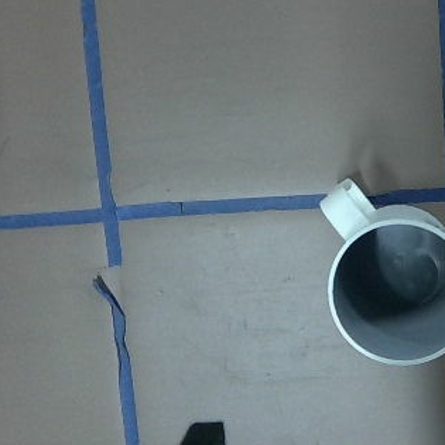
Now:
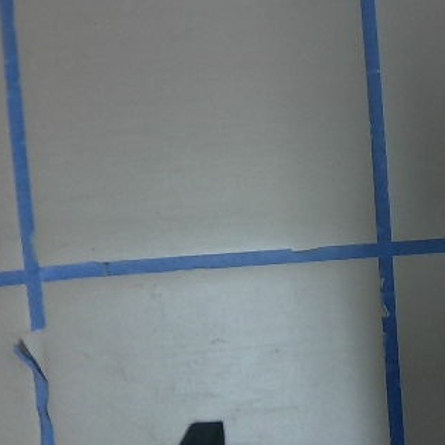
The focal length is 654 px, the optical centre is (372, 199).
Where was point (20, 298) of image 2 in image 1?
[98, 236]
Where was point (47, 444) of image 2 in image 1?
[125, 375]
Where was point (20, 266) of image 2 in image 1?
[97, 205]
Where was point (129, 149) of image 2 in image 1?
[203, 91]
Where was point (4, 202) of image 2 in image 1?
[83, 142]
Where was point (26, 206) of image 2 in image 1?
[103, 147]
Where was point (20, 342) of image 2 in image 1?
[98, 277]
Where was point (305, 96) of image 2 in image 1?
[377, 39]
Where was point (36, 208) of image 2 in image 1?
[113, 148]
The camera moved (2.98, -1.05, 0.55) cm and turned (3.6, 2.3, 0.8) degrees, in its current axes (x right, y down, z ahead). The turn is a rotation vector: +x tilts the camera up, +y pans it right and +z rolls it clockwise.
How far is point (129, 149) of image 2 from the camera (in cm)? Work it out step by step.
Match in image 1: (203, 91)
Lens distortion: small
Without the rotation = (203, 91) rotated by (-3.6, -2.3, -0.8) degrees = (175, 134)
Parallax in x = 175 - 129 = 46 px
Pixels from centre = 175 - 372 = -197 px
Depth = (focal length * move right - pixels from centre * move ahead) / parallax = (654 * 2.98 - (-197) * 0.55) / 46 = (1948.92 - (-108.35)) / 46 = 2057.27 / 46 = 44.7 cm
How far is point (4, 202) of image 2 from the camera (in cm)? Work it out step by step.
Match in image 1: (83, 142)
Lens distortion: small
Without the rotation = (83, 142) rotated by (-3.6, -2.3, -0.8) degrees = (52, 187)
Parallax in x = 52 - 4 = 48 px
Pixels from centre = 52 - 372 = -320 px
Depth = (focal length * move right - pixels from centre * move ahead) / parallax = (654 * 2.98 - (-320) * 0.55) / 48 = (1948.92 - (-176)) / 48 = 2124.92 / 48 = 44.3 cm
